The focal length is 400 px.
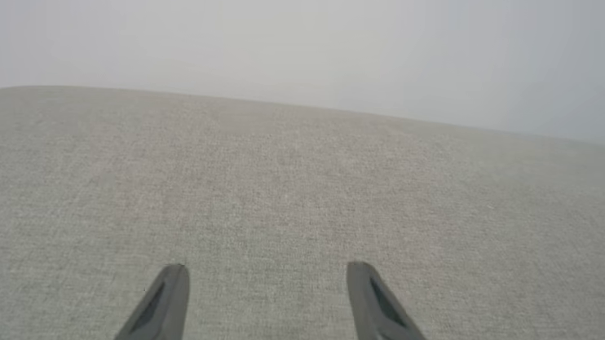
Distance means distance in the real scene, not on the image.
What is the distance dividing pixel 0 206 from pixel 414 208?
0.824ft

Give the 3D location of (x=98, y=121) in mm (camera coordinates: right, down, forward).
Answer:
(-170, -41, 323)

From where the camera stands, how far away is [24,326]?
0.157m

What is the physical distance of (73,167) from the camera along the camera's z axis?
260 millimetres

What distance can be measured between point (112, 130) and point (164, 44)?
0.255 meters

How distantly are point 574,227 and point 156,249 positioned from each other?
25.7 centimetres

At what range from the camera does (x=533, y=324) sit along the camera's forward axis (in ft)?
0.621

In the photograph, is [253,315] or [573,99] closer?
[253,315]

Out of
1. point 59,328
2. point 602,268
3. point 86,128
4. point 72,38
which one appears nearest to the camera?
point 59,328

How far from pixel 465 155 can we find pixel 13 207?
321 millimetres

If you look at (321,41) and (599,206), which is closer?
(599,206)

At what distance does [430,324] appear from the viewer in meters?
0.181

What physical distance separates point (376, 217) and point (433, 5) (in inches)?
15.08

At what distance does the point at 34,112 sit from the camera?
32.8 cm

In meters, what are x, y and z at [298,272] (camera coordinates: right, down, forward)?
(-0.003, 0.052, 0.198)

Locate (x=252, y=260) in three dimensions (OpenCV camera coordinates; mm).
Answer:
(-26, 47, 202)

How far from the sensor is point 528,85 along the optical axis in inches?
23.07

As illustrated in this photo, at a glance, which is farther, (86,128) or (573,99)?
(573,99)

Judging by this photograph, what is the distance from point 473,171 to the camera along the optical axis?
0.996 ft

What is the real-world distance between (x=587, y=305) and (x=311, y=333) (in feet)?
0.477

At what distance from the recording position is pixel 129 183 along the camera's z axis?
24.8 cm

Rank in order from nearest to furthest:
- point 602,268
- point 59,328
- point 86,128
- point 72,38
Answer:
point 59,328 → point 602,268 → point 86,128 → point 72,38

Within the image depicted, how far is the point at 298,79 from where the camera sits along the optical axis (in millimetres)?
559
